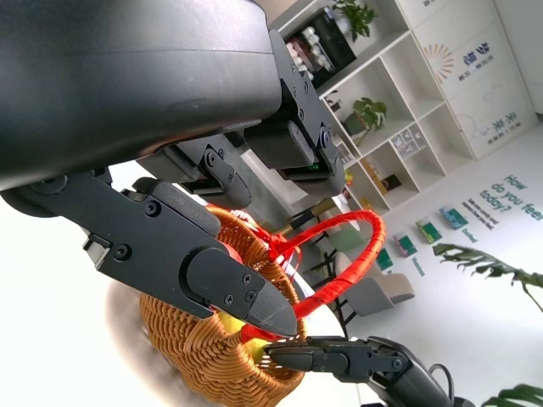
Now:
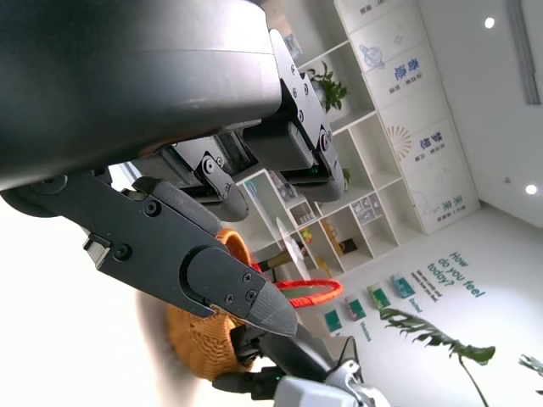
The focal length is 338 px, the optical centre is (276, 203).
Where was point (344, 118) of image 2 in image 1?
[373, 45]
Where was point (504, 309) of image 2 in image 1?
out of view
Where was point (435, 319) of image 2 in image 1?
[492, 248]
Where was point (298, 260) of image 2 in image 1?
[341, 204]
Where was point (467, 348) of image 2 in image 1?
[532, 275]
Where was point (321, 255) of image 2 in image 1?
[364, 196]
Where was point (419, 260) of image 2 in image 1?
[470, 188]
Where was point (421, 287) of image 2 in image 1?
[474, 216]
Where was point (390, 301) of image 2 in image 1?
[442, 234]
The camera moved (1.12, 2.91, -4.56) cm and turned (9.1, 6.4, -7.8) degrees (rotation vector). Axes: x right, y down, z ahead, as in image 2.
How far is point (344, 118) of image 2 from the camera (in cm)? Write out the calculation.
Same point in image 1: (373, 45)
Lens distortion: small
With the camera's turn undone = (373, 45) rotated by (-9.1, -6.4, 7.8) degrees = (344, 120)
Disparity in y = 120 - 118 = 2 px, too small to triangulate
Depth by eye ~ 342.8 cm
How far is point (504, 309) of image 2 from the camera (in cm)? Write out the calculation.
Same point in image 1: out of view, so can't triangulate
Depth by eye ~ 261.5 cm
